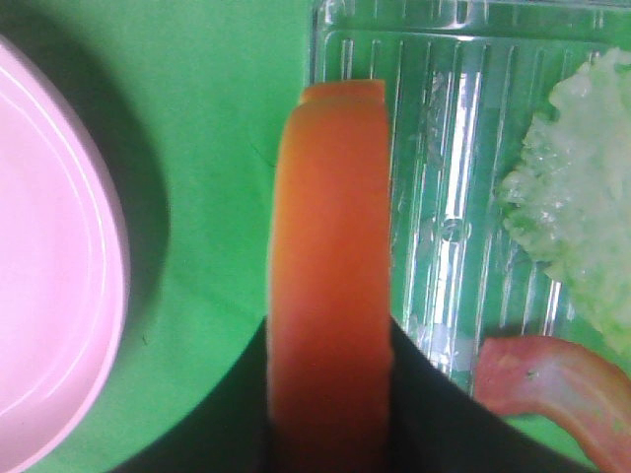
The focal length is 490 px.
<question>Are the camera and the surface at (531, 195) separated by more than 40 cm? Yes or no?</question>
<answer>no</answer>
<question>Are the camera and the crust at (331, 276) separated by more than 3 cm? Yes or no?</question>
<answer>yes</answer>
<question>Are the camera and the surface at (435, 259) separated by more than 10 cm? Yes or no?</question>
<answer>yes</answer>
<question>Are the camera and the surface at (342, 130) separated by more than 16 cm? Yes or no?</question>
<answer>no</answer>
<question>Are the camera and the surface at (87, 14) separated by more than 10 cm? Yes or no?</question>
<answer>yes</answer>
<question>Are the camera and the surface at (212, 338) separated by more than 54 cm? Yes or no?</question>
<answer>no</answer>
